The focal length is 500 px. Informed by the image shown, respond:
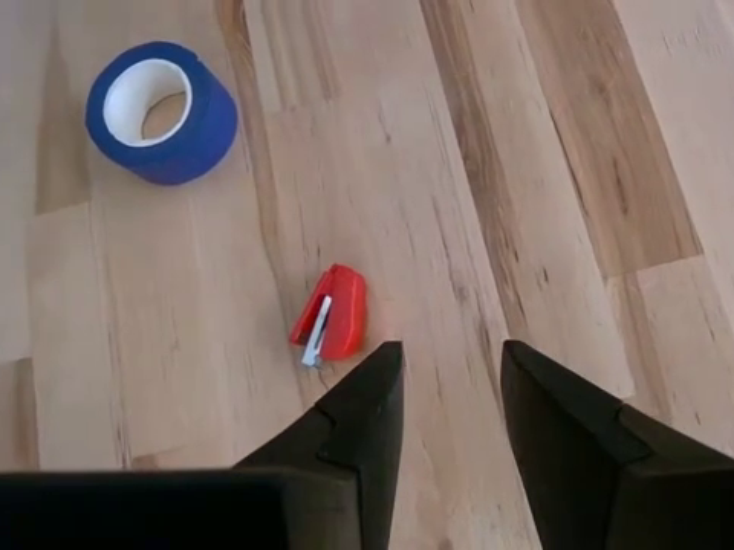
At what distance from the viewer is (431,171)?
0.745ft

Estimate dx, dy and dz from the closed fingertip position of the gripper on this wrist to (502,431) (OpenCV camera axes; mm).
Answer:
(36, 46, 93)

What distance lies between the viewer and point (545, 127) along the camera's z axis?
220 mm

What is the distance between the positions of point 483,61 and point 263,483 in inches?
9.32

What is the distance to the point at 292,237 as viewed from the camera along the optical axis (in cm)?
23.5

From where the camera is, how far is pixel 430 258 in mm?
220

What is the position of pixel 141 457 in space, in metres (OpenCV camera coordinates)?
(-0.101, 0.082, 0.230)

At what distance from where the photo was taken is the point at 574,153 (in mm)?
215

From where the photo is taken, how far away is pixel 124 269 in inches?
9.82

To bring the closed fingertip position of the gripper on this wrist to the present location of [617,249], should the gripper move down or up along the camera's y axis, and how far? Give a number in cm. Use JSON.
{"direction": "up", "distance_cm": 2.9}

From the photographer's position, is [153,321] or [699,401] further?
[153,321]

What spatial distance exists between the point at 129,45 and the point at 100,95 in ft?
0.170

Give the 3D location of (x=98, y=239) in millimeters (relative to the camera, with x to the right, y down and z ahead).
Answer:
(-131, -18, 255)

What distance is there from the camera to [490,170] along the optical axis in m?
0.221

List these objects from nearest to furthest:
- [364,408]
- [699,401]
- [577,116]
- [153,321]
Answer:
[364,408] → [699,401] → [577,116] → [153,321]

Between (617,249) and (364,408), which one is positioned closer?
(364,408)

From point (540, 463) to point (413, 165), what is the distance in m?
0.171

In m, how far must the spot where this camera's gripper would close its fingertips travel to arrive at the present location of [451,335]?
0.106

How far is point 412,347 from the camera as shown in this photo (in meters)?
0.214

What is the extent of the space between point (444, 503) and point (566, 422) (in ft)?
0.492

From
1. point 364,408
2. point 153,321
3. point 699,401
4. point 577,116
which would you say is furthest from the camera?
point 153,321

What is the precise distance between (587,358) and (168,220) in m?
0.204

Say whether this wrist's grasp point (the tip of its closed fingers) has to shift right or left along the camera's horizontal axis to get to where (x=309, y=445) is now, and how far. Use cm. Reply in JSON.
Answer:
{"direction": "left", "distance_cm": 2.8}

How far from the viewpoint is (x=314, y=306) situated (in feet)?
0.692

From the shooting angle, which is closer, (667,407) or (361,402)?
(361,402)

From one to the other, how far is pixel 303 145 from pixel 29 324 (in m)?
0.159

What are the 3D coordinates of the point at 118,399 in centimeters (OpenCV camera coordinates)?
(-11.4, 5.8, 23.8)
